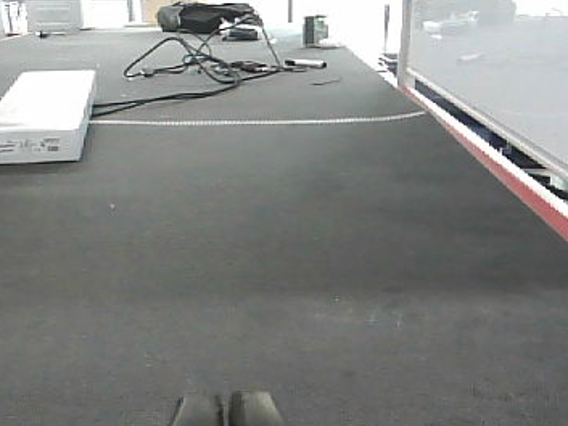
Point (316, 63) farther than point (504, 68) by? 85.1 centimeters
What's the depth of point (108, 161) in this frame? 107.7 centimeters
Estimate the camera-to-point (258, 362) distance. 53.4 centimeters
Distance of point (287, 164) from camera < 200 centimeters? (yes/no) yes
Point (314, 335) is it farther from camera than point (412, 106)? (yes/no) no
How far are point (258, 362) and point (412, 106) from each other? 97.6 centimeters
